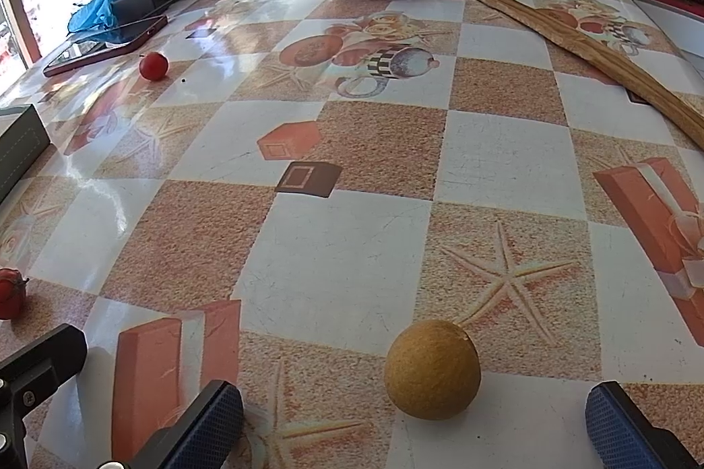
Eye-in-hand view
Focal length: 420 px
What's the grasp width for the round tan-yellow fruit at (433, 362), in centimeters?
2.3 centimeters.
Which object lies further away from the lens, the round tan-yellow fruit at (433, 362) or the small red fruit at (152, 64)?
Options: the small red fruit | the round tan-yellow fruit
the small red fruit
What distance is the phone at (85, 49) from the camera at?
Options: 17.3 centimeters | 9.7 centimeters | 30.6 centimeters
30.6 centimeters
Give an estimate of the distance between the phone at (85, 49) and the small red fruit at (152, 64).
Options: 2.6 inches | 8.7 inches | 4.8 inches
8.7 inches
